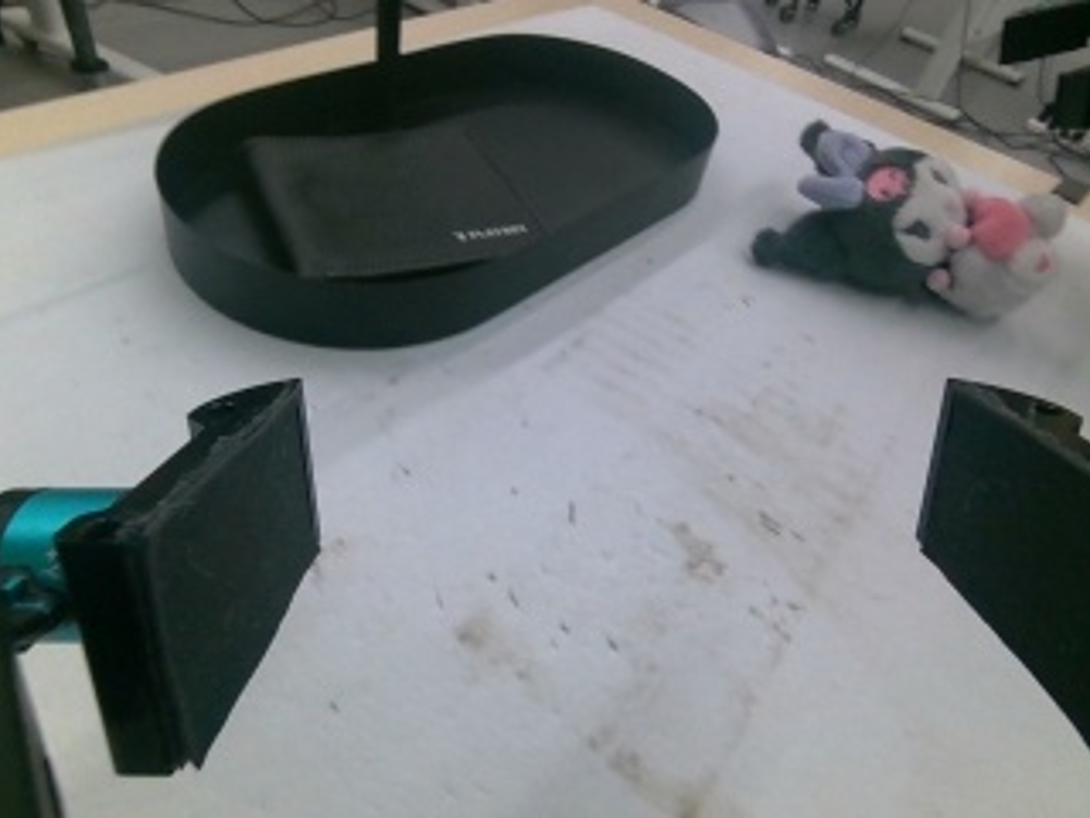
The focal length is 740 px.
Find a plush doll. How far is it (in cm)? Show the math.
Position in the image: (999, 270)
Endpoints: (972, 236), (1052, 274)
Size in pixels = √((1052 - 972)² + (274 - 236)²) = 89 px
Real size ≈ 3.7 cm
Distance from the camera = focal length × real size / size in pixels = 740 × 3.7 / 89 = 30.8 cm
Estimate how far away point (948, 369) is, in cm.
32.8
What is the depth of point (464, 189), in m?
0.33
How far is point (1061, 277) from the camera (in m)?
0.41
